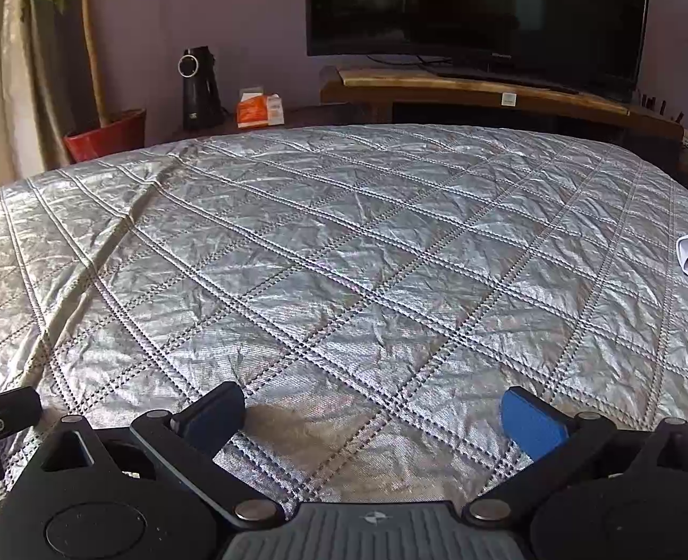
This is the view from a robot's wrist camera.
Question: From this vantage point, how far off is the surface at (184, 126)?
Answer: approx. 107.9 centimeters

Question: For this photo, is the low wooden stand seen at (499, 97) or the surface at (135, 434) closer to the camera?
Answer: the surface at (135, 434)

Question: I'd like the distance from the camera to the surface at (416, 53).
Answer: approx. 95.3 centimeters

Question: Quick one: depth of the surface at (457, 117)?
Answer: approx. 96.6 centimeters

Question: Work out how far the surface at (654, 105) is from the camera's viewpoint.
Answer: approx. 119.9 centimeters

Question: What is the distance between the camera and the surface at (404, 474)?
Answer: approx. 12.8 centimeters

